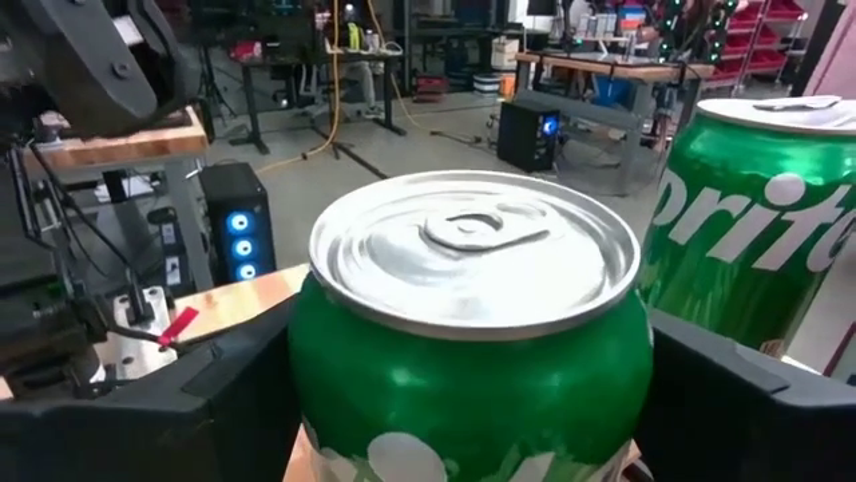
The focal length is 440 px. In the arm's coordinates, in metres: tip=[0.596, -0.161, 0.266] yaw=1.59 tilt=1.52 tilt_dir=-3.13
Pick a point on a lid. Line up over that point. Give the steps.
Lid: at (471, 255)
Spot straight below the gripper: (467, 311)
Gap right in the picture ≈ -0.002 m
Gap up in the picture ≈ -0.025 m (measured in the arm's xy plane; from this camera angle, the point appears above the landing spot)
Picture right, in the arm's axes = (cos(yaw), sin(yaw)) = (cos(1.59), sin(1.59)) = (-0.019, 1.000)
Picture up, in the arm's axes = (-sin(yaw), cos(yaw)) = (-1.000, -0.019)
Move = gap right · picture right + gap up · picture up = -0.002 · (-0.019, 1.000) + (-0.025) · (-1.000, -0.019) = (0.025, -0.002) m
New position = tip + move = (0.596, -0.161) + (0.025, -0.002) = (0.621, -0.163) m
Length of the move = √(0.025² + (-0.002)²) = 0.025 m
Lined up already (within 0.02 m)? 0.025 ≥ 0.02, so no
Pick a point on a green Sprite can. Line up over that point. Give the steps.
Green Sprite can: at (471, 330)
Spot straight below the gripper: (467, 311)
Gap right in the picture ≈ -0.004 m
Gap up in the picture ≈ -0.042 m
Picture right, in the arm's axes = (cos(yaw), sin(yaw)) = (cos(1.59), sin(1.59)) = (-0.019, 1.000)
Picture up, in the arm's axes = (-sin(yaw), cos(yaw)) = (-1.000, -0.019)
Move = gap right · picture right + gap up · picture up = -0.004 · (-0.019, 1.000) + (-0.042) · (-1.000, -0.019) = (0.042, -0.003) m
New position = tip + move = (0.596, -0.161) + (0.042, -0.003) = (0.638, -0.164) m
Length of the move = √(0.042² + (-0.003)²) = 0.042 m
Lined up already (within 0.02 m)? 0.042 ≥ 0.02, so no
